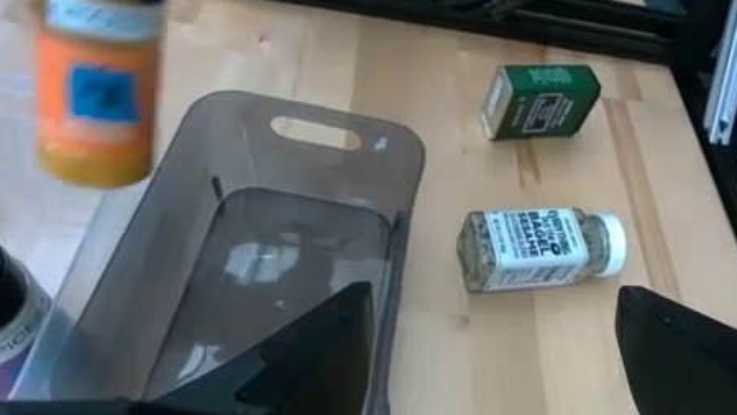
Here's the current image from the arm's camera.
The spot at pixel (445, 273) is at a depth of 36.3 cm.
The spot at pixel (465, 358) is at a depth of 32.9 cm.
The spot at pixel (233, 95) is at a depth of 32.8 cm.
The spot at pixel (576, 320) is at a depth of 35.0 cm.
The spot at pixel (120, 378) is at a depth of 30.5 cm.
